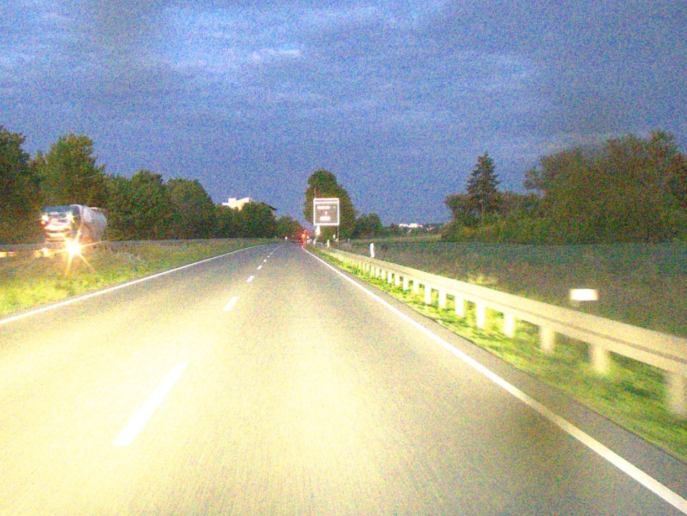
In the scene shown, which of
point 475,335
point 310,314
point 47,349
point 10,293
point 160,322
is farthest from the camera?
point 10,293

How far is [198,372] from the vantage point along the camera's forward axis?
10.2 m

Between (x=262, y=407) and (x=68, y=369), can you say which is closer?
(x=262, y=407)

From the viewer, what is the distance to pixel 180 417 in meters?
7.61

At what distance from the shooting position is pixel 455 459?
6.38 meters

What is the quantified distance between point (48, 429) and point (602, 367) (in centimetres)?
599

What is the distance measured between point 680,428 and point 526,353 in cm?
463

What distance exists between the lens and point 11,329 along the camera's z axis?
46.2 feet

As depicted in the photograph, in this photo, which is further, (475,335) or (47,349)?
(475,335)

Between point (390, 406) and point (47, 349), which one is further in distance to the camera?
point (47, 349)

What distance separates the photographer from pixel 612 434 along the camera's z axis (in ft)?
23.5

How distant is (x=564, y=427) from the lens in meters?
7.38

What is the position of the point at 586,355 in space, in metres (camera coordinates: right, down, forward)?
(3.20, 1.23, 11.95)

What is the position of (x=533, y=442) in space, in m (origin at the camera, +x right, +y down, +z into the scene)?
(1.42, 1.32, 6.80)

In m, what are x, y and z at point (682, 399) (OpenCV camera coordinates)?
(2.99, 1.18, 8.02)

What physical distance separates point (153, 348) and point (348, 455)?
20.5 feet

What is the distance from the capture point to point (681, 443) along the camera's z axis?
6973 millimetres

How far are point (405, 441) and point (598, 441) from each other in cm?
148

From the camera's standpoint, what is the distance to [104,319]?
16168mm

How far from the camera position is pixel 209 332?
14.4 meters

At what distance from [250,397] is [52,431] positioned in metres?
2.15

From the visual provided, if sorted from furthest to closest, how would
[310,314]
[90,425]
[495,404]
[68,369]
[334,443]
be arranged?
[310,314] > [68,369] > [495,404] > [90,425] > [334,443]

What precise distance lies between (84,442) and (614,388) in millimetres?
5574
